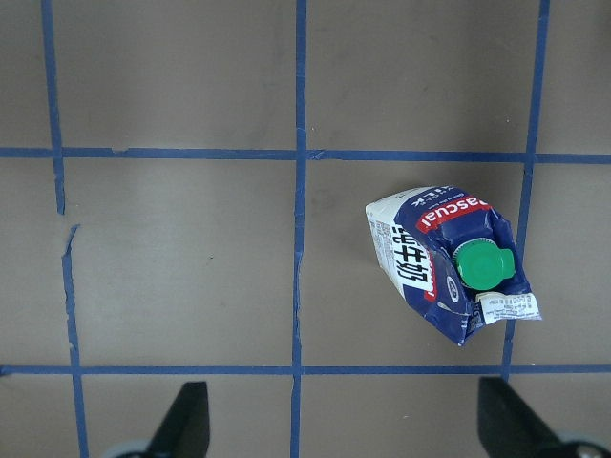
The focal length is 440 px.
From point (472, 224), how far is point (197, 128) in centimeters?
It's about 28.4 cm.
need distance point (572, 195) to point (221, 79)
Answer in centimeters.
Somewhere around 38.3 cm.
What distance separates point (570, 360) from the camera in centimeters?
50.8 cm.
